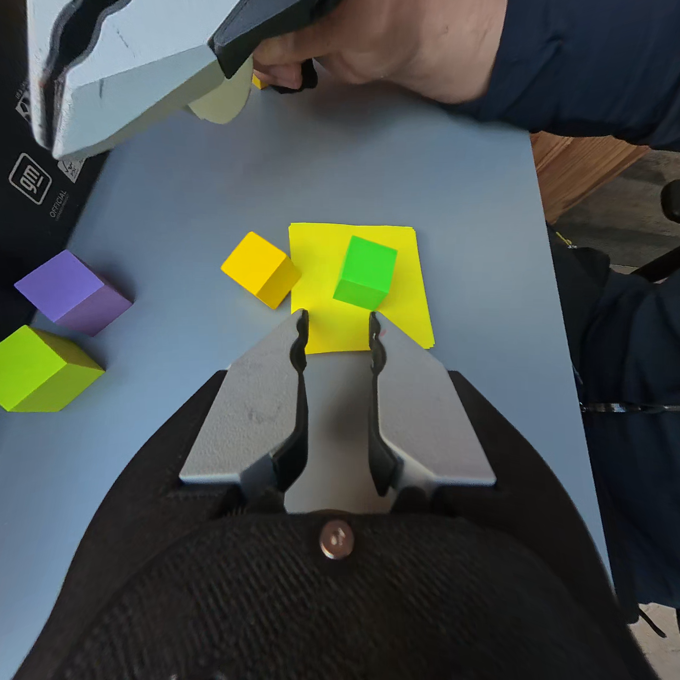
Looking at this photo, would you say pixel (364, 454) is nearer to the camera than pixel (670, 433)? Yes
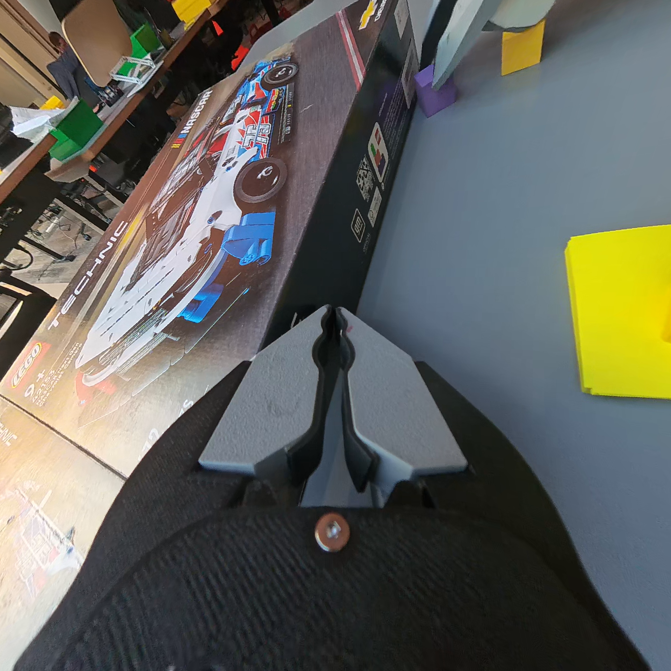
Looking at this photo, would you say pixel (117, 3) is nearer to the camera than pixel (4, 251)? No
